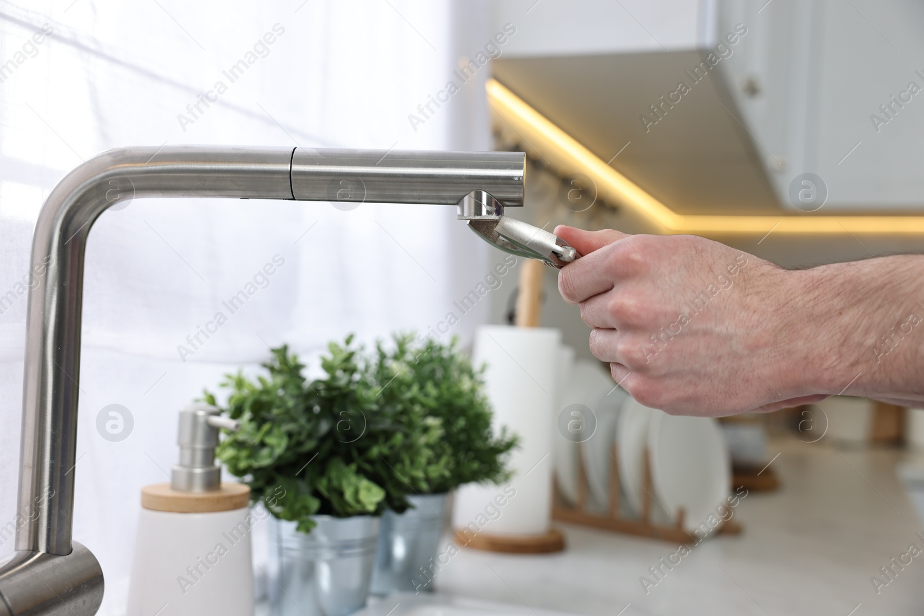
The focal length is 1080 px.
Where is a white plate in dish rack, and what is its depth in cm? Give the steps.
Position in the image: (588, 396)
Edges: (562, 494), (589, 361)
Size in pixels = sqrt((589 - 562)^2 + (494 - 361)^2) = 136 px
Actual size: about 19.0 cm
Distance from the camera = focal length * actual size / size in pixels = 1080 * 19.0 / 136 = 150.9 cm
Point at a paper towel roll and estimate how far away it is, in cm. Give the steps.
Position in the image: (526, 420)
Edges: (506, 534), (525, 329)
Size in pixels = sqrt((525 - 506)^2 + (534 - 329)^2) = 206 px
Actual size: about 24.0 cm
Distance from the camera = focal length * actual size / size in pixels = 1080 * 24.0 / 206 = 125.8 cm
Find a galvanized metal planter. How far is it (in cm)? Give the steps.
Position in the image: (409, 546)
Edges: (387, 594), (432, 494)
Size in pixels = sqrt((432 - 387)^2 + (594 - 494)^2) = 110 px
Actual size: about 10.0 cm
Distance from the camera = focal length * actual size / size in pixels = 1080 * 10.0 / 110 = 98.2 cm
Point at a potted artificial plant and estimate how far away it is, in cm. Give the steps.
Position in the image: (450, 458)
Edges: (415, 591), (454, 338)
Size in pixels = sqrt((454 - 415)^2 + (591 - 338)^2) = 256 px
Actual size: about 23.9 cm
Distance from the camera = focal length * actual size / size in pixels = 1080 * 23.9 / 256 = 100.8 cm
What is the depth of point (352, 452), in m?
0.879
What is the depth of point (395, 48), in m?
1.137
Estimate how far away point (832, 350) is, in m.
0.649
